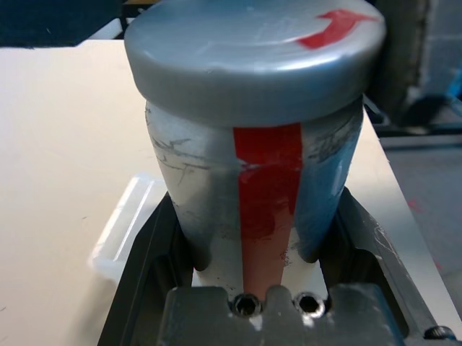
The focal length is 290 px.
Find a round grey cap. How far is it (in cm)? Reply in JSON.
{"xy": [220, 63], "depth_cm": 4.6}
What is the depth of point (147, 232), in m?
0.086
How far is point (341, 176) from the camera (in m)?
0.068
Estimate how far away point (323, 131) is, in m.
0.055
